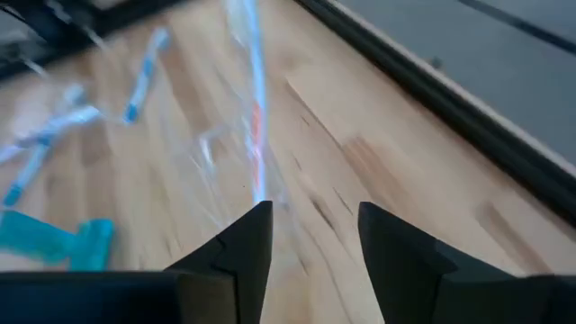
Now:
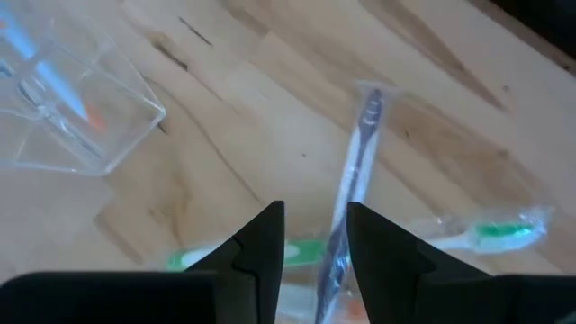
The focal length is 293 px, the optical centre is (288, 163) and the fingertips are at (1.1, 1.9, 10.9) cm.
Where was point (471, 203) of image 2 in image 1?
out of view
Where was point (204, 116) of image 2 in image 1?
[337, 268]
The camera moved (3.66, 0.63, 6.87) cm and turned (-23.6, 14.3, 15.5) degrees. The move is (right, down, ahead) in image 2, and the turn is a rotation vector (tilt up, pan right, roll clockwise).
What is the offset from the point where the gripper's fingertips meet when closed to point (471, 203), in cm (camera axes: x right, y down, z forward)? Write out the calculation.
In image 1: out of view, so can't triangulate
Estimated depth ≈ 15.4 cm
Right of the camera = (x - centre x) * depth / focal length = (471 - 288) * 15.4 / 293 = 9.6 cm
Down from the camera = (y - centre y) * depth / focal length = (203 - 163) * 15.4 / 293 = 2.1 cm
Offset = (right, down, depth) - fingertips = (9.6, 2.1, 15.4) - (1.1, 1.9, 10.9) = (8.5, 0.2, 4.5) cm
Would the fingertips close on that exact spot? no
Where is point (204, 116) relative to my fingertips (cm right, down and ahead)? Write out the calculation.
In image 1: (337, 268)
Lens distortion: small
Corrected for the turn = (337, 268) rotated by (23.6, -14.3, -15.5) degrees = (271, 137)
Shift in x = 271 - 204 = 67 px
Pixels from centre = 271 - 288 = -17 px
Depth = (focal length * move right - pixels from centre * move ahead) / shift = (293 * 3.66 - (-17) * 6.87) / 67 = (1072.38 - (-116.79)) / 67 = 1189.17 / 67 = 17.7 cm
Right of the camera = (x - centre x) * depth / focal length = (204 - 288) * 17.7 / 293 = -5.1 cm
Down from the camera = (y - centre y) * depth / focal length = (116 - 163) * 17.7 / 293 = -2.8 cm
Offset = (right, down, depth) - fingertips = (-5.1, -2.8, 17.7) - (1.1, 1.9, 10.9) = (-6.2, -4.7, 6.8) cm
Would the fingertips close on that exact spot? no
